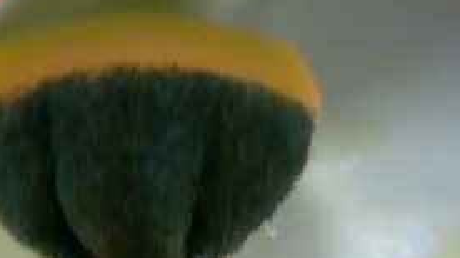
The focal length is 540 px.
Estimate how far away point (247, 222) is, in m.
0.09
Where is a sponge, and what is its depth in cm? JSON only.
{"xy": [129, 119], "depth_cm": 8.0}
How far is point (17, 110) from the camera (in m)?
0.08
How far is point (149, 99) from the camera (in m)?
0.08
